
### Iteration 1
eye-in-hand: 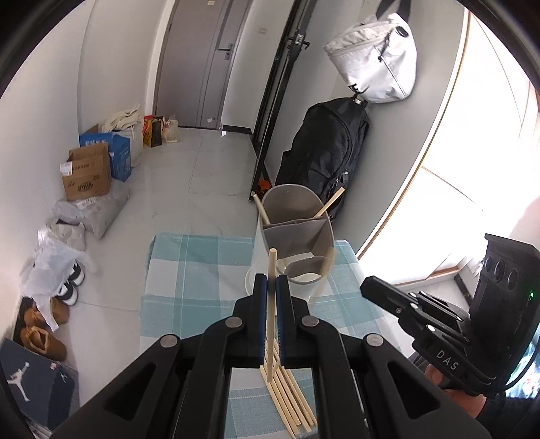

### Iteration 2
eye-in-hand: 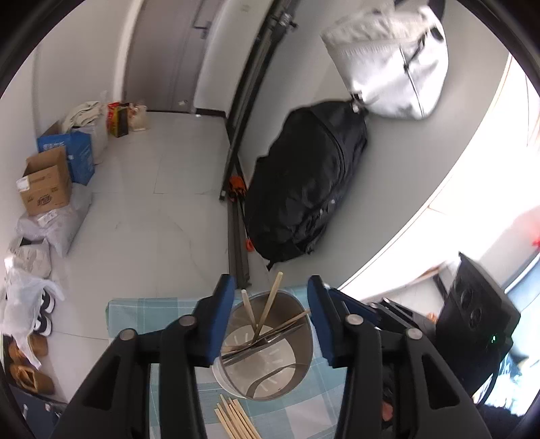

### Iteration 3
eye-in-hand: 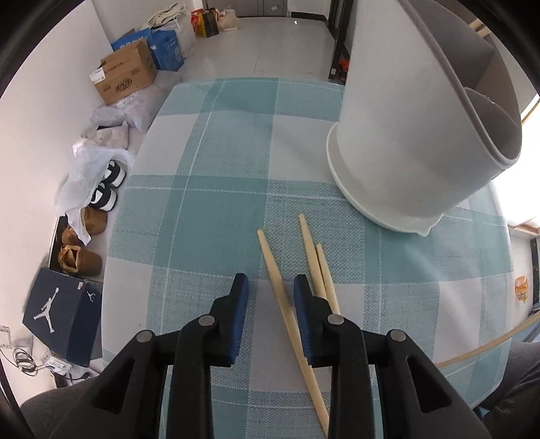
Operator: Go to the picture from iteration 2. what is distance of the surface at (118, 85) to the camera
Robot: 131.1 centimeters.
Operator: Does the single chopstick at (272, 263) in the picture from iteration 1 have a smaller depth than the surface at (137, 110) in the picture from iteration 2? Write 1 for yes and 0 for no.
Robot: 1
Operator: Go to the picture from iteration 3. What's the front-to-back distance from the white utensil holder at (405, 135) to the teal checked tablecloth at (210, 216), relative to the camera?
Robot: 7.2 centimeters.
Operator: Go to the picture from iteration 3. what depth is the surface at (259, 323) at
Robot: 11.8 centimeters.
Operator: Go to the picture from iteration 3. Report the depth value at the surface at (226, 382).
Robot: 10.5 centimeters.
